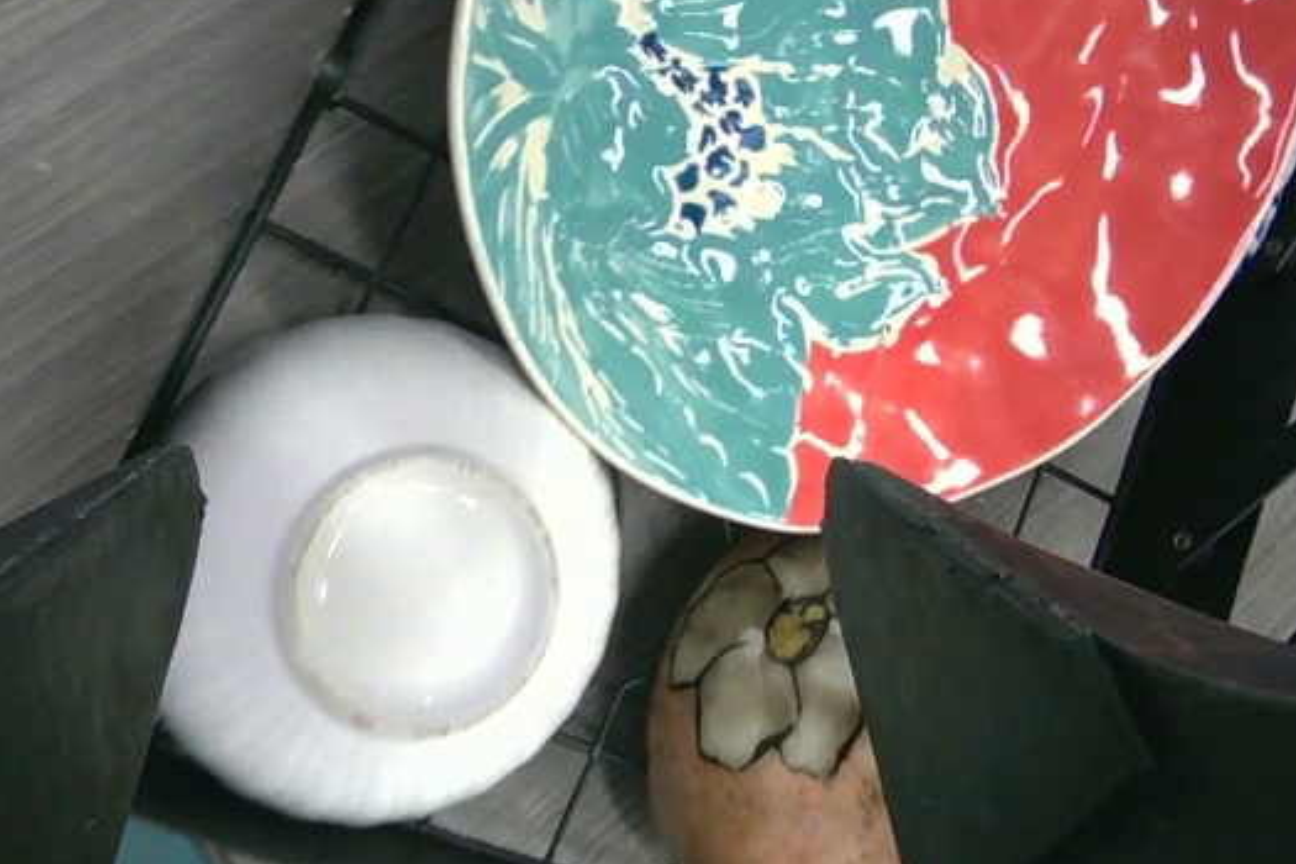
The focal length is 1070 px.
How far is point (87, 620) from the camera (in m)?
0.111
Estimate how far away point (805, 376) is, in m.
0.266
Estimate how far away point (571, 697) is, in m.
0.230
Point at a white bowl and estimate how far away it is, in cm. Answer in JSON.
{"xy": [406, 581], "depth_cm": 20.1}
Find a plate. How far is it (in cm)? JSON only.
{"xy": [892, 13], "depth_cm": 24.9}
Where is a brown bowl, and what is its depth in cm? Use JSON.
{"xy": [768, 808], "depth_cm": 24.5}
